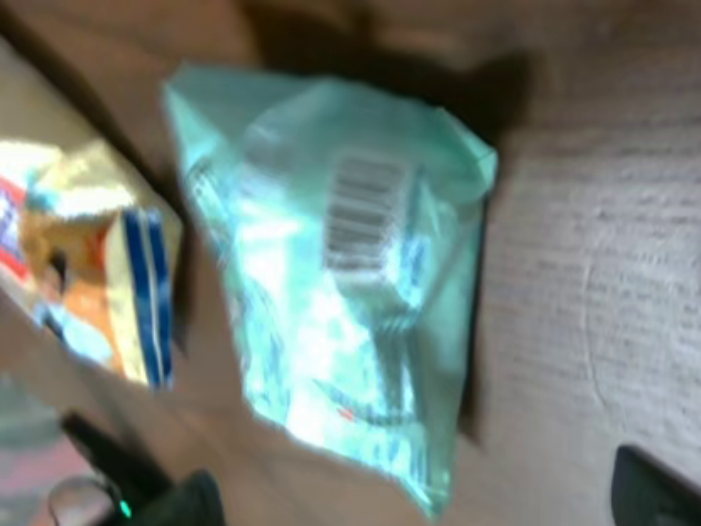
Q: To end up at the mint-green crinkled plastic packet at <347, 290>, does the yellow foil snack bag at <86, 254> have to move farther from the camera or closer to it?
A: Closer
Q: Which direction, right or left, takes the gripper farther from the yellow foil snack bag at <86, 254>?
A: Right
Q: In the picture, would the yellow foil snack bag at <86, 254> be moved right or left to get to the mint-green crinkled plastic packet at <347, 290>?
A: Right
